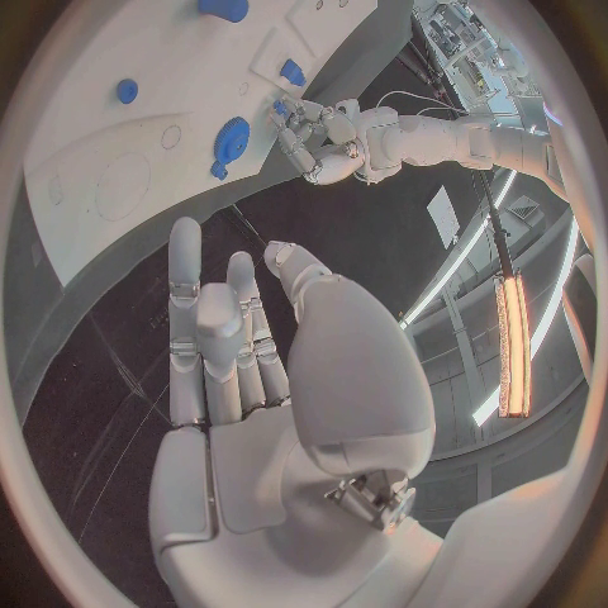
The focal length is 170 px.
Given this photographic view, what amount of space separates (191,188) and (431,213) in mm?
1279

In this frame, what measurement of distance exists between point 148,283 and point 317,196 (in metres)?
0.945

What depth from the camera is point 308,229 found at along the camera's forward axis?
39.51 inches

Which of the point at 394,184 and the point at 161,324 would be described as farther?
the point at 394,184

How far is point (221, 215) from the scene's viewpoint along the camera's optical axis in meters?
0.848

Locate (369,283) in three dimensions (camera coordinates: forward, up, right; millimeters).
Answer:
(1015, 101, 444)

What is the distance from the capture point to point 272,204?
0.982 m

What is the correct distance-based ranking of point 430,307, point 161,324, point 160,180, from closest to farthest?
point 160,180
point 161,324
point 430,307

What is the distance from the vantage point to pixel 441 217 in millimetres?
865

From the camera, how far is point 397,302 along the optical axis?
1.016 meters

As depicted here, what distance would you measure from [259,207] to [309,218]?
32.0cm

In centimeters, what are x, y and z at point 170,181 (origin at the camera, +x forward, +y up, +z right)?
(15.9, 12.1, -15.9)

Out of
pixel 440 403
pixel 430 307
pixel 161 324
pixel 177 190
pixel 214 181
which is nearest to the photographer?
pixel 177 190

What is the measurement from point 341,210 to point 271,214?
42.2cm

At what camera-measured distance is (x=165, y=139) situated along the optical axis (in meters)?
0.113

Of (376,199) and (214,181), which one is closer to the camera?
(214,181)

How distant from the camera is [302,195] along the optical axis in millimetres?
940

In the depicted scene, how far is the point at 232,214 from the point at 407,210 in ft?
3.462

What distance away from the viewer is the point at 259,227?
3.329 ft

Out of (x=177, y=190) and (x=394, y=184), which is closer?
(x=177, y=190)

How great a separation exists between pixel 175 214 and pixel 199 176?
0.063 meters

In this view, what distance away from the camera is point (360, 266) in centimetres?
100.5

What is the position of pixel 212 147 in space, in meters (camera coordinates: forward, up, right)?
(0.181, 0.170, -0.117)
